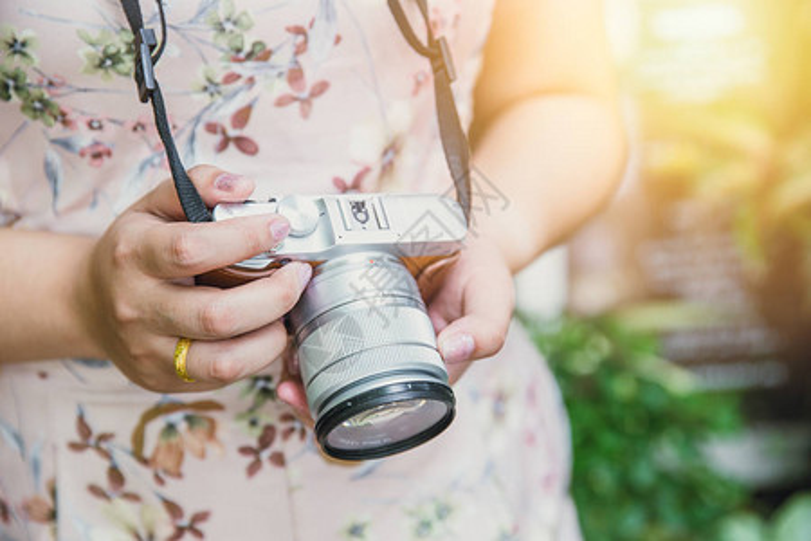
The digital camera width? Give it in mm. 113 mm.
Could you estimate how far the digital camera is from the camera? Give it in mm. 517 mm.
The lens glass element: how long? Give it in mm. 57 mm.
